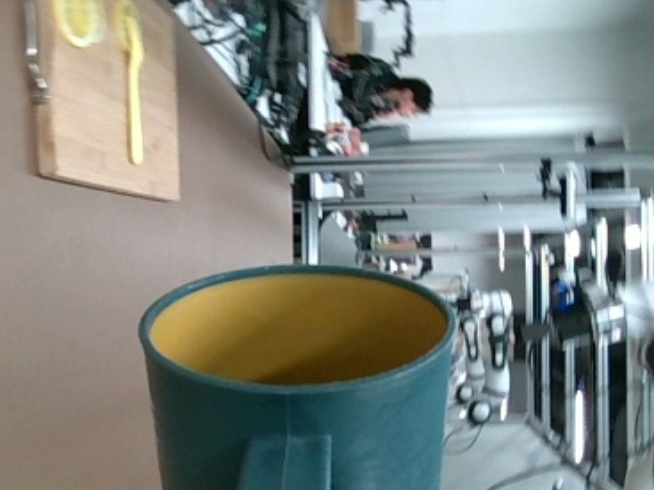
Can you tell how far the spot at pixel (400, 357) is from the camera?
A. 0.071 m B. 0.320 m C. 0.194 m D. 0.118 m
C

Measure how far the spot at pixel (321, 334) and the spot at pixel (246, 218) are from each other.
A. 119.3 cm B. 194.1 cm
A

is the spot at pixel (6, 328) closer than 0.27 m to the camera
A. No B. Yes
A

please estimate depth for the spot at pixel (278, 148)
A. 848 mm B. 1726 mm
B

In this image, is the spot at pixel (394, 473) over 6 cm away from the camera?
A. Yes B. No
A

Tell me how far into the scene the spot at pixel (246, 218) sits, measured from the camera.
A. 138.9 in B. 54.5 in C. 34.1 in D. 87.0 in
B

